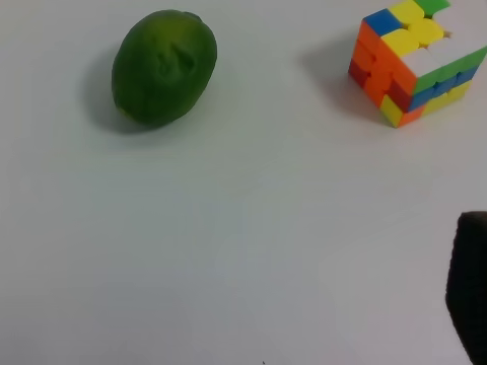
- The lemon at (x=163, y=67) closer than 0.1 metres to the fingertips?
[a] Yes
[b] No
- [b] No
